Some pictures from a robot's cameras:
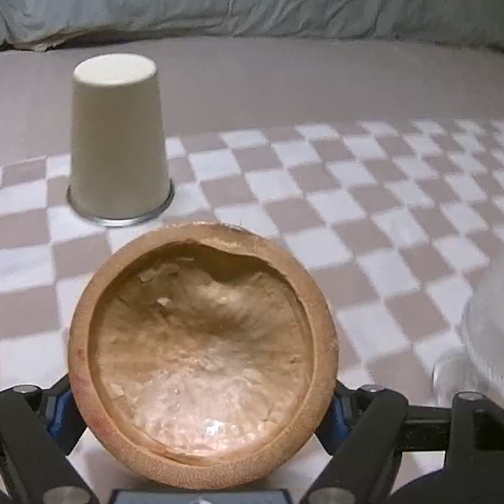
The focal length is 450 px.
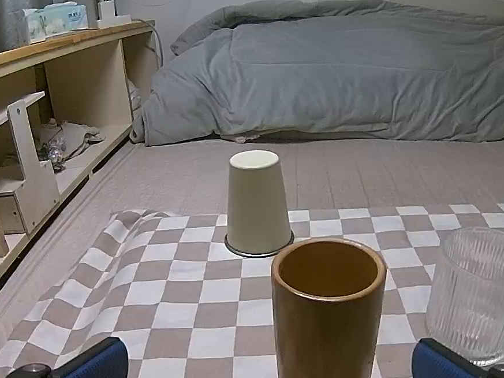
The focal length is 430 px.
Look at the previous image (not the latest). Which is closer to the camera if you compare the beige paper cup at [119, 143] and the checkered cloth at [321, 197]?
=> the beige paper cup
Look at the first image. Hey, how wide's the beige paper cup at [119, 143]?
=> 6.7 cm
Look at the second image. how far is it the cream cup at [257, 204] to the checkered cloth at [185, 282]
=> 11.6 cm
